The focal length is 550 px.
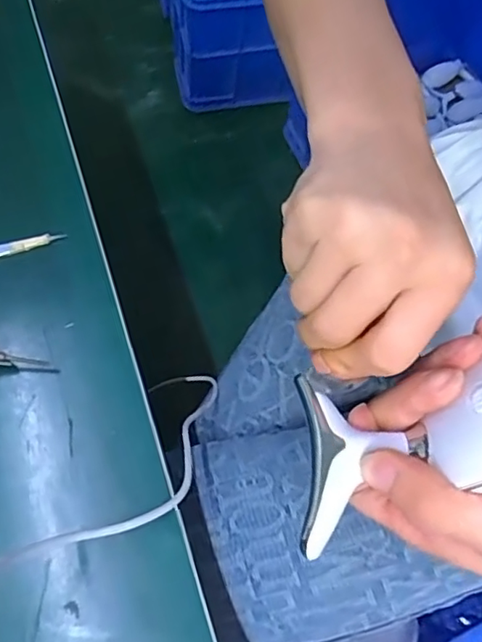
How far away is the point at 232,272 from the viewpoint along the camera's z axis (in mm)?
1248

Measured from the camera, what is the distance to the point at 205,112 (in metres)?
1.26

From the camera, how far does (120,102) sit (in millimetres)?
1267

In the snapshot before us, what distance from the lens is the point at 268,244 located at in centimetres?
124.3

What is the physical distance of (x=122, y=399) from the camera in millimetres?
311

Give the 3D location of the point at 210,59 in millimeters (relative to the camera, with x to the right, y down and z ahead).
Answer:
(-65, -557, 1124)

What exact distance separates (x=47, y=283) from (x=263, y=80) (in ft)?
3.42

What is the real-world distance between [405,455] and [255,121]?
1189 millimetres

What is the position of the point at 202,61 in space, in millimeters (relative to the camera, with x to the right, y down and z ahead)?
(-83, -555, 1124)

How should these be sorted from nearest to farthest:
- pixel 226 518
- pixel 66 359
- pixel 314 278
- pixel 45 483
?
pixel 314 278
pixel 45 483
pixel 66 359
pixel 226 518

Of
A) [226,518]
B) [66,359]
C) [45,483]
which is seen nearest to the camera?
[45,483]

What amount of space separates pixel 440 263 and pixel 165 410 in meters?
0.34

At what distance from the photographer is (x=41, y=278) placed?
0.33m

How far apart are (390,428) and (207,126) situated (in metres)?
1.15

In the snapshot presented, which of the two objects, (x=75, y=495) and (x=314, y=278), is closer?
(x=314, y=278)

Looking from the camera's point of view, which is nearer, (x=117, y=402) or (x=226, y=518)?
(x=117, y=402)

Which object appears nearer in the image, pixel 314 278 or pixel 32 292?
pixel 314 278

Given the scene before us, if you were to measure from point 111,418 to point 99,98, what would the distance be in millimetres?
1158

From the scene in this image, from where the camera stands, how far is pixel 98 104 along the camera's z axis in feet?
4.12

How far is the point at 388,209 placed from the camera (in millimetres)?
220

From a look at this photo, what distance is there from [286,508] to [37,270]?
220 millimetres

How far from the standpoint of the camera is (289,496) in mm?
372

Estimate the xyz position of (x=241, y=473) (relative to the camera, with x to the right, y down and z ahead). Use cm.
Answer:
(-0.1, 10.3, 38.5)
